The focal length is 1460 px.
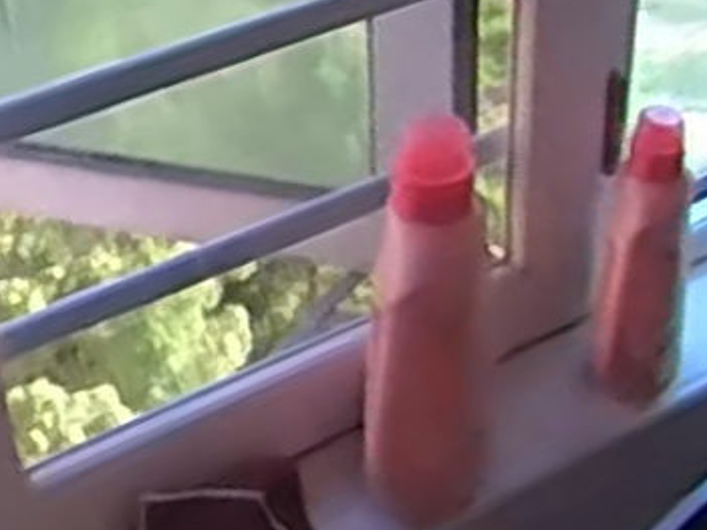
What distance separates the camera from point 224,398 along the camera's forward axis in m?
1.107

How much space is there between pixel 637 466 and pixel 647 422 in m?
0.040

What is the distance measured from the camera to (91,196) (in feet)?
4.870

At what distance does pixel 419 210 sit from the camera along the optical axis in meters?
1.010

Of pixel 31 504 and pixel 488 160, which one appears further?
pixel 488 160

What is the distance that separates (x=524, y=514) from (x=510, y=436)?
73mm

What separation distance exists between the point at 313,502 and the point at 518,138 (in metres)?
0.317

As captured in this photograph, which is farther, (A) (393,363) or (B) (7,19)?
(B) (7,19)

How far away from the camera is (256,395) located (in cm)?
110.0

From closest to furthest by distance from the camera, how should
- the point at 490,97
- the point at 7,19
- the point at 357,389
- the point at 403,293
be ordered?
the point at 403,293, the point at 357,389, the point at 490,97, the point at 7,19

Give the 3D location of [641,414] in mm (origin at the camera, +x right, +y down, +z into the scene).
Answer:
(223, 116, 1148)

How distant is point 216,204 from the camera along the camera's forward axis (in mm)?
1397

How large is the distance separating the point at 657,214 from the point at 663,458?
21.8 centimetres

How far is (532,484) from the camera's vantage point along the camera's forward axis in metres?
1.145

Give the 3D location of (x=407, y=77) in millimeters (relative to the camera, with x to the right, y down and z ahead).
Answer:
(43, -150, 1192)

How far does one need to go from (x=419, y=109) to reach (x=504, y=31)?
0.109 metres

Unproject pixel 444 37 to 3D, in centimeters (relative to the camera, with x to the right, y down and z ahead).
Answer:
(7.0, -17.7, 115.9)

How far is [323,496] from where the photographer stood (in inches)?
43.26

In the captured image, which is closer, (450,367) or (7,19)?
(450,367)

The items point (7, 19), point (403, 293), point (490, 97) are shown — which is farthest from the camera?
point (7, 19)

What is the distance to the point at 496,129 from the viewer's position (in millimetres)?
1147

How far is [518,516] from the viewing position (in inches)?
44.98

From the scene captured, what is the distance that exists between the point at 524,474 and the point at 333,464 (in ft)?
0.496
